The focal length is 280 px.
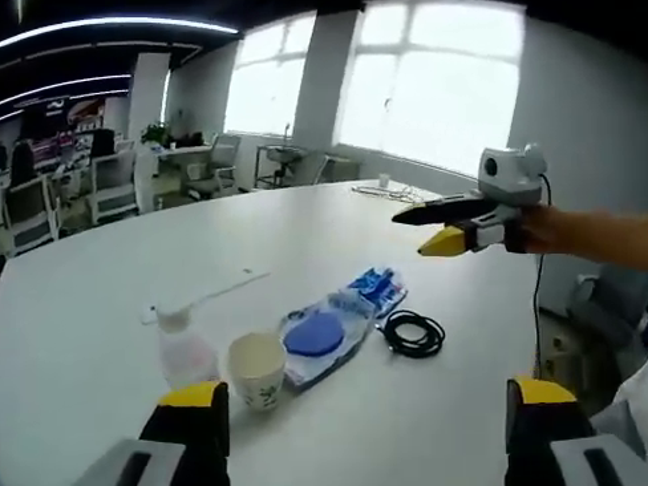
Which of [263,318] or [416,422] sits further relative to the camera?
[263,318]

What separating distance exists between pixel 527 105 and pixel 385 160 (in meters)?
1.436

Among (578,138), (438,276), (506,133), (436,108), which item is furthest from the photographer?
(436,108)

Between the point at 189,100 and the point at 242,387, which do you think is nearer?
the point at 242,387

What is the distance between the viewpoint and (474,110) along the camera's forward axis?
196.3cm

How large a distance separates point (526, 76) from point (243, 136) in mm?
3590

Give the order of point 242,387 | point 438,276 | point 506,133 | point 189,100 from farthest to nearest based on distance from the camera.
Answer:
1. point 189,100
2. point 506,133
3. point 438,276
4. point 242,387

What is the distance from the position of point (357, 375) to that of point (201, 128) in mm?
5574

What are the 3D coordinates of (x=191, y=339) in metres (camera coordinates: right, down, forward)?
(-0.121, 0.082, 0.219)

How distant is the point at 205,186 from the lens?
282.2cm

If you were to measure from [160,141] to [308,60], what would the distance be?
207.5 centimetres

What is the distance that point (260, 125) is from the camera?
3.719 m

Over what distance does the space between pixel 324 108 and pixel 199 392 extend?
320.9cm

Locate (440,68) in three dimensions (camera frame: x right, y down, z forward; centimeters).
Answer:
(98.9, -164.2, 204.8)

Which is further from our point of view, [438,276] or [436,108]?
[436,108]

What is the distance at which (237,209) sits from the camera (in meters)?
1.010

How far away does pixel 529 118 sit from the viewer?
1.616 meters

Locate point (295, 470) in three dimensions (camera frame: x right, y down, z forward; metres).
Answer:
(-0.042, 0.239, 0.225)

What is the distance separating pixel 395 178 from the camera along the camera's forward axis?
2.555 m

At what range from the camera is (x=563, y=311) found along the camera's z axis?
1.679 meters

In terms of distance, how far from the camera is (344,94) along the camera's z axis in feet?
8.945

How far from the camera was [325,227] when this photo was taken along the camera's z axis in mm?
918

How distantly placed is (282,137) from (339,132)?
0.890 metres
